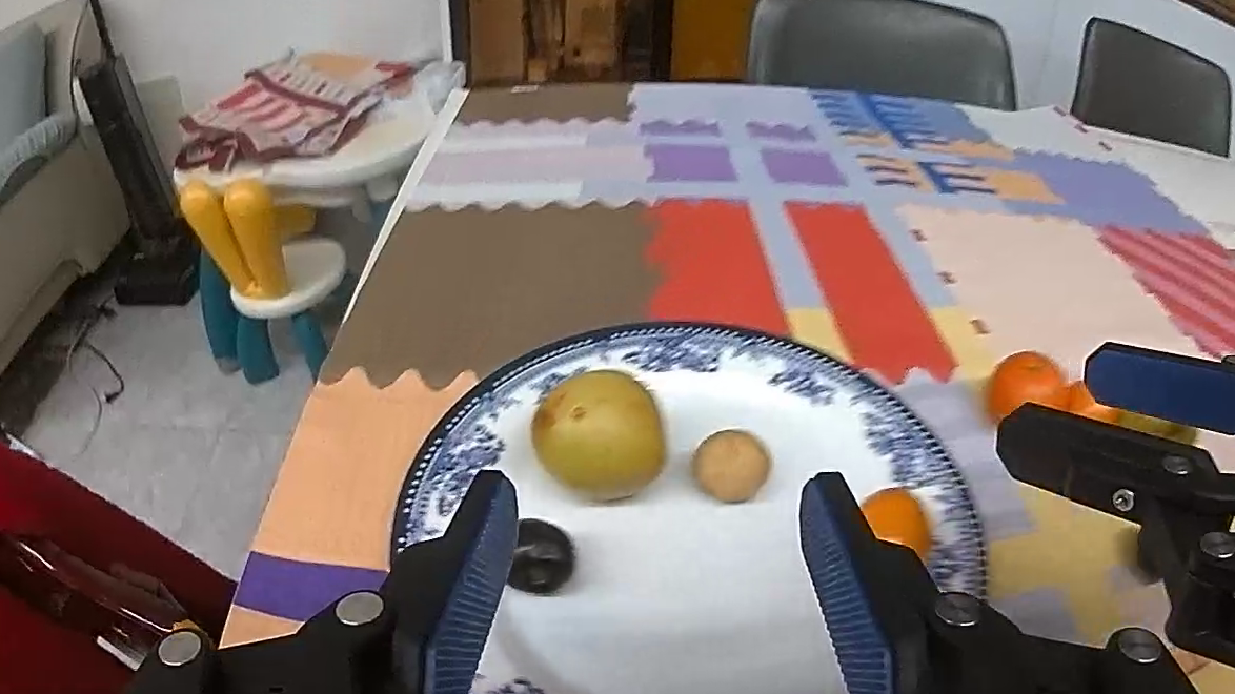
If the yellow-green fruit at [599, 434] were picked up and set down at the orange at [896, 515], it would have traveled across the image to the right.
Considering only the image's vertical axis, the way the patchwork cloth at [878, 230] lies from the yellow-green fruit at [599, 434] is up.
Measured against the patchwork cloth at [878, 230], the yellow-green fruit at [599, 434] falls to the left in the image.
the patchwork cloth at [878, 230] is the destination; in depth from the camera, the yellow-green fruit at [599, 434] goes farther
